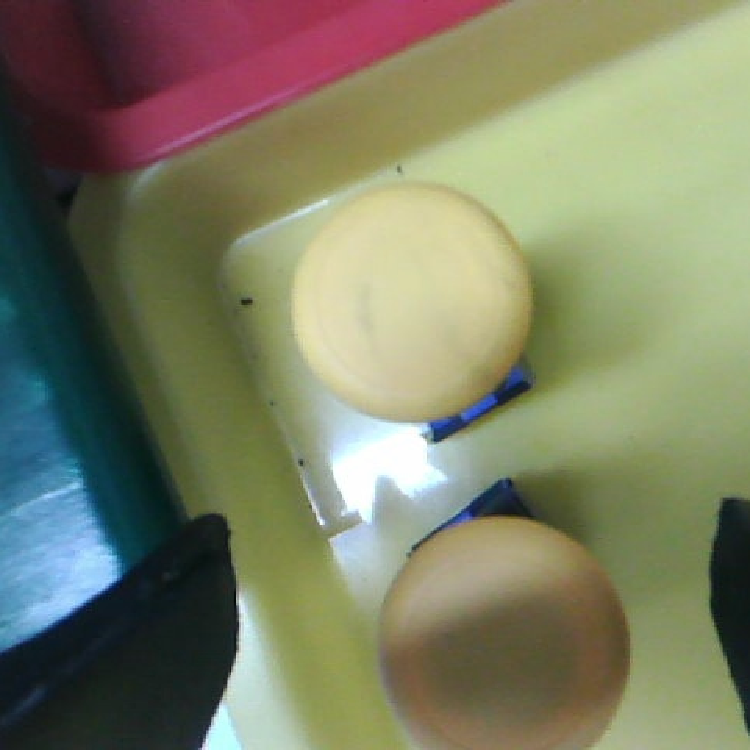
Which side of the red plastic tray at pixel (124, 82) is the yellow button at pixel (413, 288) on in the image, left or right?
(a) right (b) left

(a) right

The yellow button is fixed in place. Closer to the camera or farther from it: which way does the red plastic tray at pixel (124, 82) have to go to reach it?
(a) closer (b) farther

(a) closer

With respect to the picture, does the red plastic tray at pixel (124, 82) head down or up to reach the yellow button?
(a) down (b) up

(a) down

